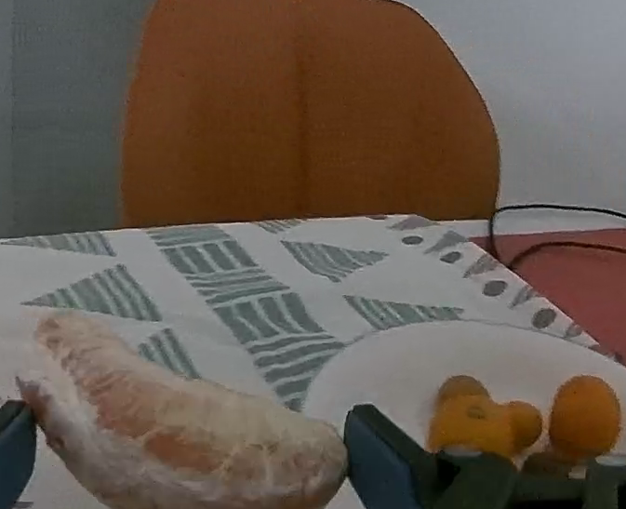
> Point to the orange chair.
[303, 106]
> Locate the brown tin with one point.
I can't find the brown tin in this picture.
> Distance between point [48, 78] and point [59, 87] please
approx. 0.034 m
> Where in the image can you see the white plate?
[387, 367]
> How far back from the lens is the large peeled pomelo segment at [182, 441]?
approx. 0.126 m
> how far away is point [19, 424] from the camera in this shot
approx. 0.126 m
